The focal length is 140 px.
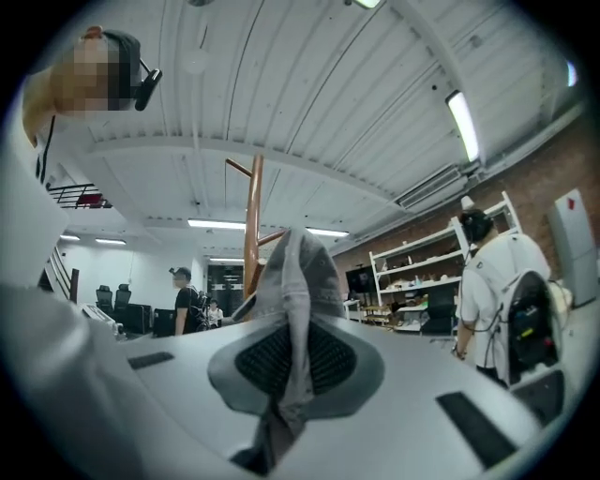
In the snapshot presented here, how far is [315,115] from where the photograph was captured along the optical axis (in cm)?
115.0

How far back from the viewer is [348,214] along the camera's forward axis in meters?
3.082

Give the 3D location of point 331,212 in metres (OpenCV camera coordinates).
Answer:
(0.634, -0.596, 2.950)

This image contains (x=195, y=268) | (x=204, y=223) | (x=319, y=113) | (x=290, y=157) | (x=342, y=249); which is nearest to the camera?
(x=319, y=113)

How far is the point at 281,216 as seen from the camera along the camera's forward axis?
292.2 centimetres

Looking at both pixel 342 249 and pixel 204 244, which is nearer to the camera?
pixel 204 244

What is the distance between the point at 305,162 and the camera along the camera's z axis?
1653 millimetres

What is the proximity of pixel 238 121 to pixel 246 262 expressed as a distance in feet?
5.103

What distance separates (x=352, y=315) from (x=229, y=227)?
4250 millimetres

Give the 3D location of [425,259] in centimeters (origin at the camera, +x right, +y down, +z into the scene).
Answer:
(253.3, 38.7, 236.1)

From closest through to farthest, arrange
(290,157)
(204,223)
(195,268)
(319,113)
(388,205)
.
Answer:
(319,113) → (290,157) → (204,223) → (388,205) → (195,268)

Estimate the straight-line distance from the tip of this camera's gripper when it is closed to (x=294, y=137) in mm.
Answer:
1747

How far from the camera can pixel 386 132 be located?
4.259ft

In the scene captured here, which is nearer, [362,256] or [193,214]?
[193,214]

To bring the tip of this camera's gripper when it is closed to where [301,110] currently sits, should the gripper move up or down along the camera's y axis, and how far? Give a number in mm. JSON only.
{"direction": "up", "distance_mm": 1311}

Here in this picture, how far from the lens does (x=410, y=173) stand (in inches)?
75.49

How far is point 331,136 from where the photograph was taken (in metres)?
1.387

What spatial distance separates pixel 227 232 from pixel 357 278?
12.126 ft

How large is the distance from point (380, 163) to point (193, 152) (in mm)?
2359

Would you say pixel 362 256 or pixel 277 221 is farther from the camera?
pixel 362 256

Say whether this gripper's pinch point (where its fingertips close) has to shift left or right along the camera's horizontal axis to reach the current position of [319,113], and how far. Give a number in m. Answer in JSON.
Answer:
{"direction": "right", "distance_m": 0.182}

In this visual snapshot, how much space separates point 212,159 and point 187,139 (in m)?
0.420

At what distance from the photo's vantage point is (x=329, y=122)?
122.6cm

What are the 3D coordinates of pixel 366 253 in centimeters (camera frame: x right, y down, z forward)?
(188.4, 38.8, 393.0)

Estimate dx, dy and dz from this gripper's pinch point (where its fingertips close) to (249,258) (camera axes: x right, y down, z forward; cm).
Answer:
(-10.4, -1.4, 18.6)

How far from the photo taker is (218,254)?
4272 millimetres

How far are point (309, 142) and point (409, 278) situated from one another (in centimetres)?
318.4
